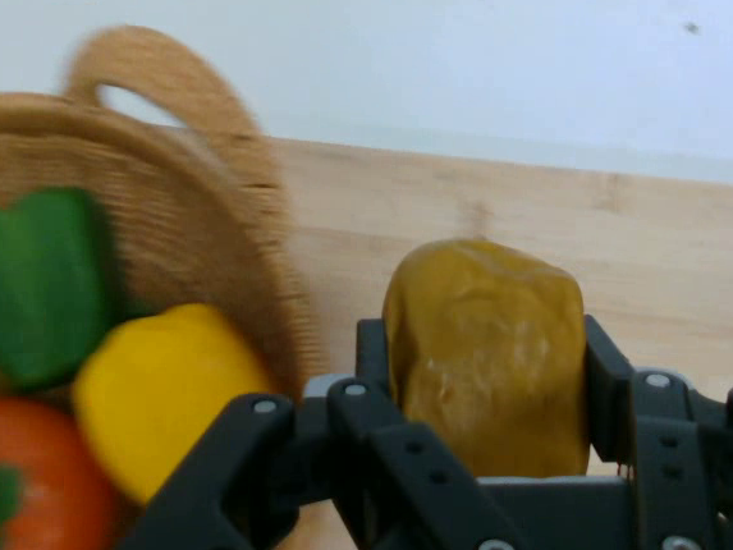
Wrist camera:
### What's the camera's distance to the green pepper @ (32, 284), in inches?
12.5

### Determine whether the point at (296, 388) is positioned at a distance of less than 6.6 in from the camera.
Nope.

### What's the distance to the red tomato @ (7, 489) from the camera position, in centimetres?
29.3

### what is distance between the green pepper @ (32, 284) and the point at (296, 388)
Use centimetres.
11.6

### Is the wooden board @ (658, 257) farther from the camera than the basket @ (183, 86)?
Yep.

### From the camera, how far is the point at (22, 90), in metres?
0.413

